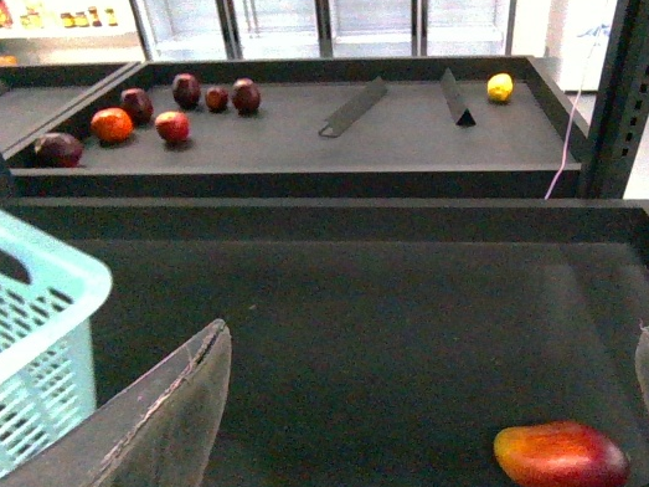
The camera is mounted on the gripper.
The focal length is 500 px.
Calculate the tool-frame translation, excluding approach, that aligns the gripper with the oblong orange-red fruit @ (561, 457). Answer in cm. 14.9 centimeters to the right; 34.2 centimeters down
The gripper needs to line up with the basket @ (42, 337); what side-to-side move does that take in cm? 23.9 centimeters to the left
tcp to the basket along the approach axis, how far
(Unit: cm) 16.7 centimeters
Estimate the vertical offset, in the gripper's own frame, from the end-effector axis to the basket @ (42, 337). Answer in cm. 15.2 centimeters down
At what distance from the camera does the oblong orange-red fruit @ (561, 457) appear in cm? 45.7 centimeters
